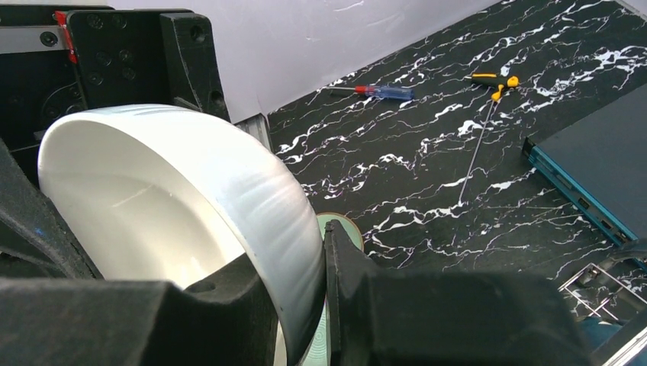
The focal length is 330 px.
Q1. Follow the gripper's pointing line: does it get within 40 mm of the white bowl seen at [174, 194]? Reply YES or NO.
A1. NO

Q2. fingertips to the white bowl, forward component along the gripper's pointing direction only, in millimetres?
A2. 11

